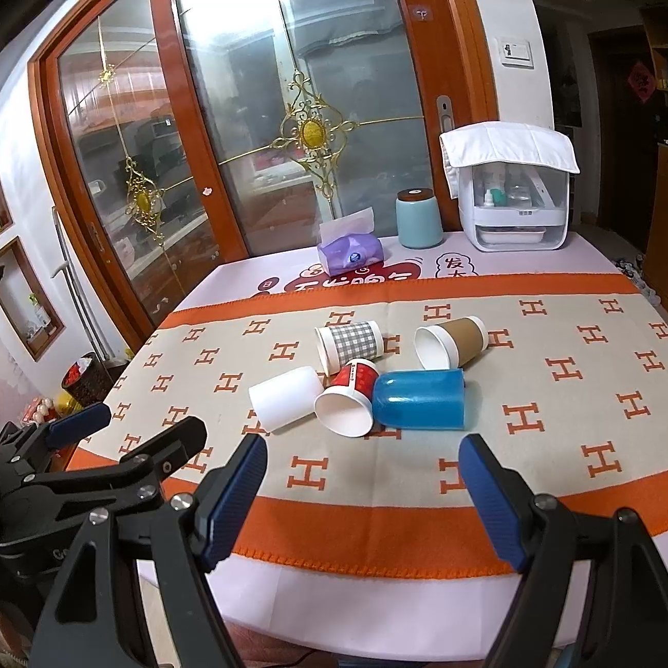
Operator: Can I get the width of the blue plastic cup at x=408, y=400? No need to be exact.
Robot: Probably around 3 in.
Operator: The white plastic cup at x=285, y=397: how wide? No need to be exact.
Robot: About 2 in.
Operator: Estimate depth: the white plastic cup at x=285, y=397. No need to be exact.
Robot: Depth: 15 in.
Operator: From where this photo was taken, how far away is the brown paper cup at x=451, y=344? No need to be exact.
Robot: I'd estimate 15 in.
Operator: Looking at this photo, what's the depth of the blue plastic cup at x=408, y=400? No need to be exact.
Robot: I'd say 13 in.
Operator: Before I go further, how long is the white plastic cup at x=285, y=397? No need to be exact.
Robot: Roughly 4 in at its longest.
